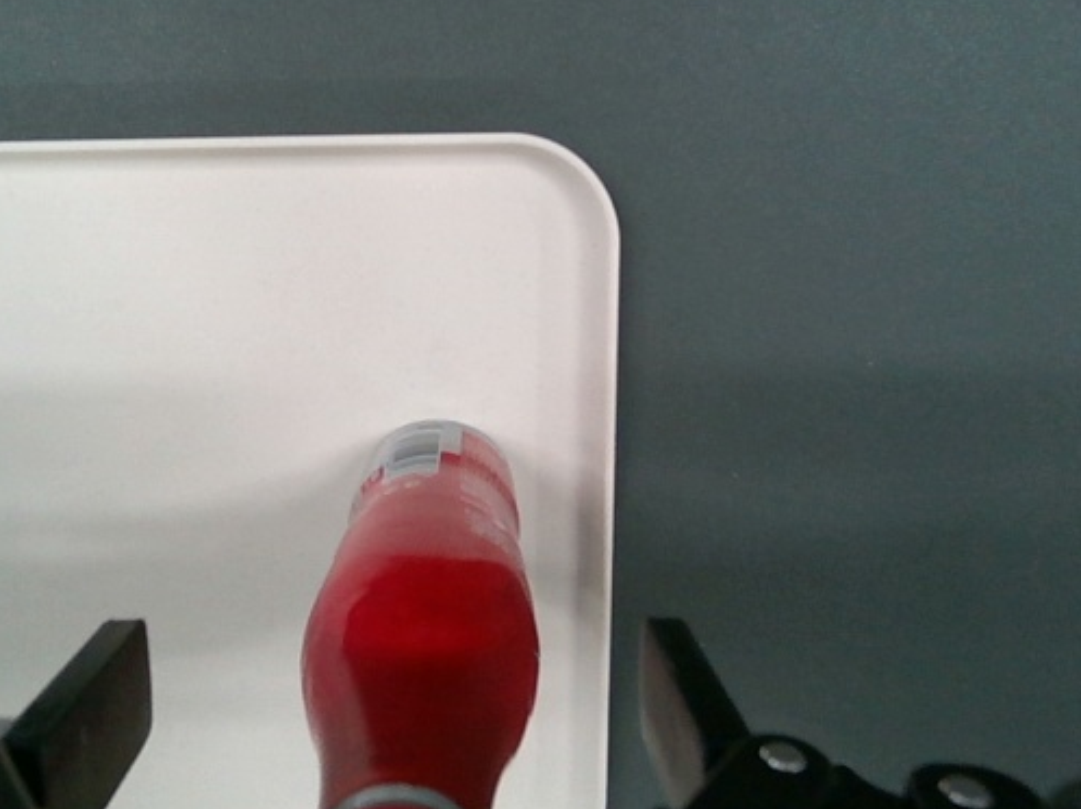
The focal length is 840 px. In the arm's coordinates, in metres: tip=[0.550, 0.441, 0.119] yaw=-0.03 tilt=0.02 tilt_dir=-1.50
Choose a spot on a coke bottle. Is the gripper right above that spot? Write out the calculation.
Coke bottle: pixel (424, 606)
Spot straight below the gripper: (387, 634)
Offset right in the picture ≈ 0.007 m
Offset up in the picture ≈ 0.007 m
Picture right, in the arm's axes = (cos(yaw), sin(yaw)) = (cos(-0.03), sin(-0.03)) = (1.000, -0.030)
Picture up, in the arm's axes = (-sin(yaw), cos(yaw)) = (0.030, 1.000)
Move = offset right * picture right + offset up * picture up = 0.007 * (1.000, -0.030) + 0.007 * (0.030, 1.000) = (0.007, 0.007) m
Target = tip + move = (0.550, 0.441) + (0.007, 0.007) = (0.557, 0.448) m
Length of the move = sqrt(0.007^2 + 0.007^2) = 0.010 m
Lined up (within 0.02 m)? 0.010 < 0.02, so yes
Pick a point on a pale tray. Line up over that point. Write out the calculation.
Pale tray: pixel (61, 324)
Spot straight below the gripper: (387, 634)
Offset right in the picture ≈ -0.116 m
Offset up in the picture ≈ 0.045 m
Picture right, in the arm's axes = (cos(yaw), sin(yaw)) = (cos(-0.03), sin(-0.03)) = (1.000, -0.030)
Picture up, in the arm's axes = (-sin(yaw), cos(yaw)) = (0.030, 1.000)
Move = offset right * picture right + offset up * picture up = -0.116 * (1.000, -0.030) + 0.045 * (0.030, 1.000) = (-0.115, 0.048) m
Target = tip + move = (0.550, 0.441) + (-0.115, 0.048) = (0.435, 0.489) m
Length of the move = sqrt((-0.115)^2 + 0.048^2) = 0.125 m
Lined up to begin with (within 0.02 m)? 0.125 >= 0.02, so no
